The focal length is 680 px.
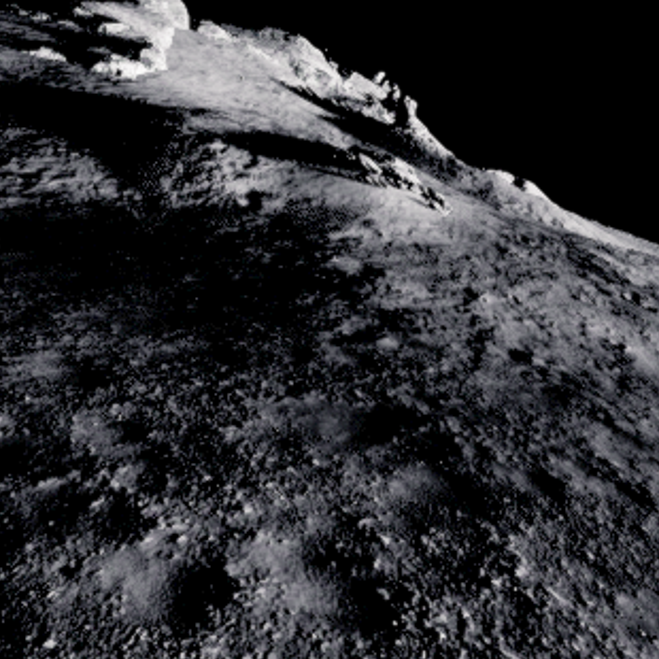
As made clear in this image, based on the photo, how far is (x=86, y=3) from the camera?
194 ft

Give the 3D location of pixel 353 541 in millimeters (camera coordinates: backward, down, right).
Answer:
(-5315, 1531, 222)

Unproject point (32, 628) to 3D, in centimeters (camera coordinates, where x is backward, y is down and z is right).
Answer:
(-387, 145, -143)

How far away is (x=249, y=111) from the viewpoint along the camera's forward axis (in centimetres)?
5179

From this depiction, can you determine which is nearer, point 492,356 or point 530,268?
point 492,356

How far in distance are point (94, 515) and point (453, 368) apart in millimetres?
7150

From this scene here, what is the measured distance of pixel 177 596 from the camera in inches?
170

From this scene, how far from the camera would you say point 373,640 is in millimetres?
4243

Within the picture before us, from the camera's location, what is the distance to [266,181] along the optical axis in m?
26.7

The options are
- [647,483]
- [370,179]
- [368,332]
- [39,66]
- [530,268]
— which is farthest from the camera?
[39,66]

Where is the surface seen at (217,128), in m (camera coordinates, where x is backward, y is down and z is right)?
(-32.79, -9.78, -5.23)

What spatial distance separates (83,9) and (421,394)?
60.2m

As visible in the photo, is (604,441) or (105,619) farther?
(604,441)

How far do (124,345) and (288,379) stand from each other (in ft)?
6.78

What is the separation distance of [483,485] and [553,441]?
7.25 ft

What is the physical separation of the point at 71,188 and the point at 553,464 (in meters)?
17.8

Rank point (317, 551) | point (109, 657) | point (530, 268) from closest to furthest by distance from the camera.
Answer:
point (109, 657) → point (317, 551) → point (530, 268)

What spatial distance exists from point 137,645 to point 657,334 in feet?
63.1

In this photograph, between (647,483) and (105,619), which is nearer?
(105,619)

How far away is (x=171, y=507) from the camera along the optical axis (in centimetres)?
528

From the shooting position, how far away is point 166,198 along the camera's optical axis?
74.1 ft

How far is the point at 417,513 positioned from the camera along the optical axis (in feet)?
19.6

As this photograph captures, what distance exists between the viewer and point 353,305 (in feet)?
47.3
